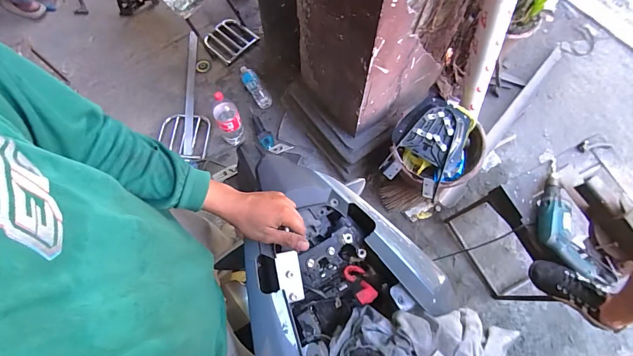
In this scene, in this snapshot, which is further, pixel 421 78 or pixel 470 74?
pixel 421 78

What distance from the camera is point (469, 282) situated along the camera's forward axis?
4.671ft

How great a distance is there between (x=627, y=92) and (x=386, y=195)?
58.28 inches

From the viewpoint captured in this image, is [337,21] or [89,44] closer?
[337,21]

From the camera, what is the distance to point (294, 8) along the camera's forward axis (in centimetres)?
127.4

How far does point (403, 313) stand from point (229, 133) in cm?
127.6

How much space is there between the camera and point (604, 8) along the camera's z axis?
2.107m

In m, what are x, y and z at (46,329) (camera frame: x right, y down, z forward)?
(-0.165, 0.093, 0.209)

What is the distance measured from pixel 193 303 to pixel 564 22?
2.479 m

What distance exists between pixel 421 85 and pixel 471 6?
0.343m

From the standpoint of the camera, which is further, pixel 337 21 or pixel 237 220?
pixel 337 21

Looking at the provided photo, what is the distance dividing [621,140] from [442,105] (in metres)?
1.116

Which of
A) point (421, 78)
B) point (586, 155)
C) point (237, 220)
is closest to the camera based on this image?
point (237, 220)

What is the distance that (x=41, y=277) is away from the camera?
0.218m

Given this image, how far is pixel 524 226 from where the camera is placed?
1007 mm

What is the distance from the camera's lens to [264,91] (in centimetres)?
171.6

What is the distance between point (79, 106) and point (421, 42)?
1036 millimetres

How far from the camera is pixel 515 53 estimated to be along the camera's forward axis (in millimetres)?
1842

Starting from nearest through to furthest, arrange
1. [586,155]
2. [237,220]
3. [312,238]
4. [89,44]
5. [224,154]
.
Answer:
1. [237,220]
2. [312,238]
3. [586,155]
4. [224,154]
5. [89,44]

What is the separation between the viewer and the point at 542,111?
1.749 m

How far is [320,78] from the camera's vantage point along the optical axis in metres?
1.411

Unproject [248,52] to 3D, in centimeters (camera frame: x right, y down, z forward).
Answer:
(-37.6, -69.3, 186.5)

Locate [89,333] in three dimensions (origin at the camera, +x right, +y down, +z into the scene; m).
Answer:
(-0.161, 0.111, 0.240)
